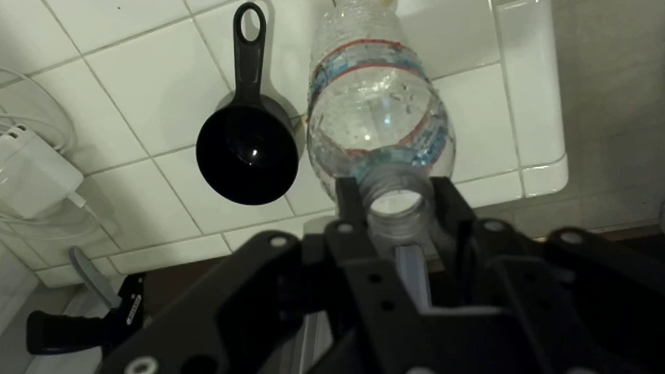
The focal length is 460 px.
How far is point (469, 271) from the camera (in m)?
0.13
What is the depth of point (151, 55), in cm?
39.3
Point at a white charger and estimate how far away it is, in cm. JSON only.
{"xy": [20, 169], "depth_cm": 43.7}
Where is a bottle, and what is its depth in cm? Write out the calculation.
Location: (381, 135)
Edges: (307, 125), (449, 120)
Size in the image = √((449 - 307)² + (125 - 120)²) = 142 px
Real size ≈ 6.1 cm
Depth = focal length × real size / size in the image = 460 × 6.1 / 142 = 19.8 cm
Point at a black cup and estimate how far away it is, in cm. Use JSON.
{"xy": [248, 157], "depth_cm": 43.1}
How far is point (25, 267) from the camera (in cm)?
56.8
